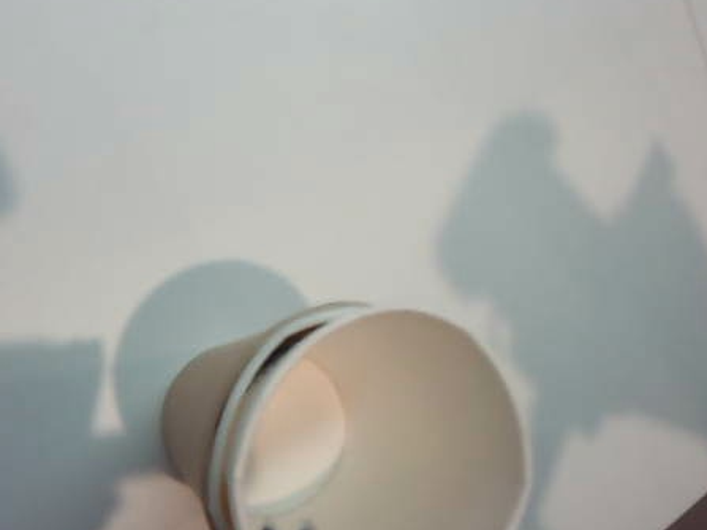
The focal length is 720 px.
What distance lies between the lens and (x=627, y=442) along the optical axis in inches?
13.93

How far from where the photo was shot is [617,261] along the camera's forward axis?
0.361 m

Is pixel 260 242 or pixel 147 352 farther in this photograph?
pixel 260 242

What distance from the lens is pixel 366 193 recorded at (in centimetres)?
29.5

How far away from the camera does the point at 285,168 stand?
0.279 metres

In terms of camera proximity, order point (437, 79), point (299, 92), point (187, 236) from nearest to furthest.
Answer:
point (187, 236)
point (299, 92)
point (437, 79)

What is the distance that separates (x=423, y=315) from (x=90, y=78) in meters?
0.153

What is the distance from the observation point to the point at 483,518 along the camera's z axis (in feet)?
0.577

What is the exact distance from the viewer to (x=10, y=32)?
23.6 cm

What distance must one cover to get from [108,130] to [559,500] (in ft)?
0.822

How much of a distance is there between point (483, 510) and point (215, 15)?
19.8cm

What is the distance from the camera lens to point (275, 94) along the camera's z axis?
0.917ft

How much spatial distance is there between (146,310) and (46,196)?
1.95 inches

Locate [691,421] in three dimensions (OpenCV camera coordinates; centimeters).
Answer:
(17.7, 8.2, 37.7)

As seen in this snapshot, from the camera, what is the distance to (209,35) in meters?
0.268

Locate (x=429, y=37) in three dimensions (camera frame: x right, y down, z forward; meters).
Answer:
(0.033, -0.100, 0.316)

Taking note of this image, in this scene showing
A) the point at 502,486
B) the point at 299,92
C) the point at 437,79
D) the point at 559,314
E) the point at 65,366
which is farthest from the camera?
the point at 559,314

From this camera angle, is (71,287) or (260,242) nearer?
(71,287)

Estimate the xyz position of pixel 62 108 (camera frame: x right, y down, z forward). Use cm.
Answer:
(-9.7, -5.2, 24.2)

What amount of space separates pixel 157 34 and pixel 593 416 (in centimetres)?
25.7

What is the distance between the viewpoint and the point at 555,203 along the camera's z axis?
34.4 cm

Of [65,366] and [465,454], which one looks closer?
[465,454]
